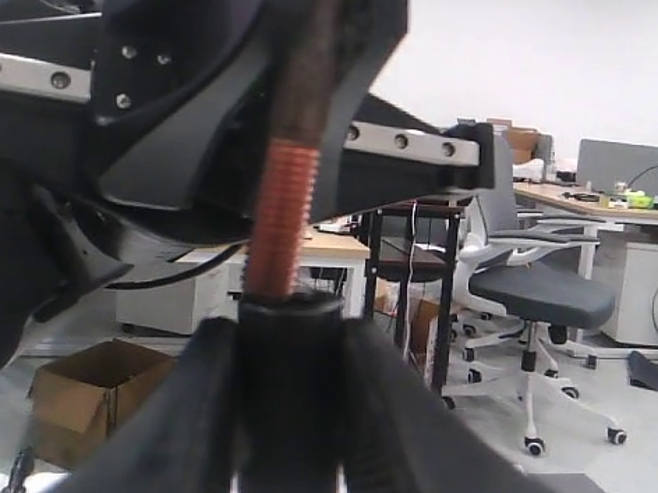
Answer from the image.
<question>the depth at the black sleeve at (x=287, y=422)?</question>
<answer>109 mm</answer>
<question>The bolt at (x=285, y=213) is how far from the camera?</question>
<answer>114 mm</answer>
<question>So how far away from us is the point at (x=478, y=382) in this picture?</question>
<answer>2908 mm</answer>
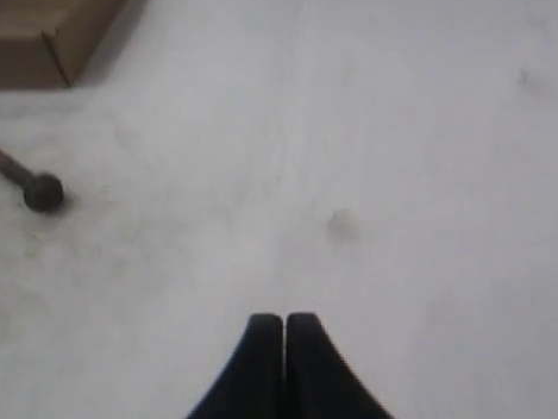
<question>the depth at the point at (x=462, y=291)?</question>
<answer>260 mm</answer>
<question>The point at (x=476, y=151) is how far from the camera?</question>
<answer>318 mm</answer>
<question>So how far away from us is the lone bolt at (x=23, y=180) in this picture?</question>
<answer>324 mm</answer>
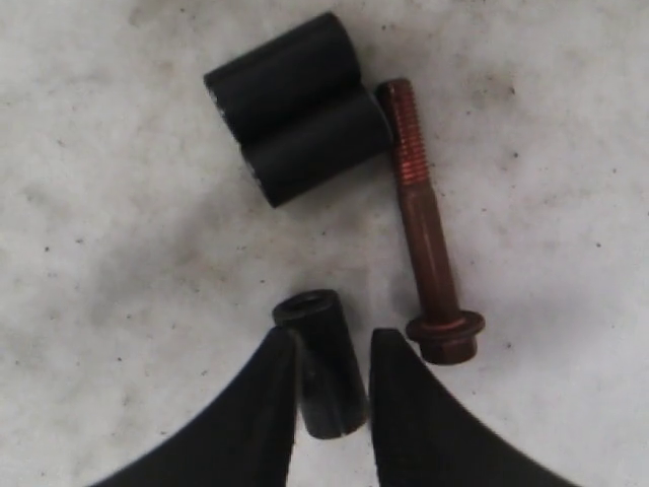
<question>the depth at the point at (x=119, y=269)?</question>
<answer>128 mm</answer>
<question>The black sleeve at (x=322, y=370) is how far from the camera?</question>
<answer>120 mm</answer>
<question>So how far away from us is the copper bolt at (x=426, y=233) in this picture?</question>
<answer>127 mm</answer>
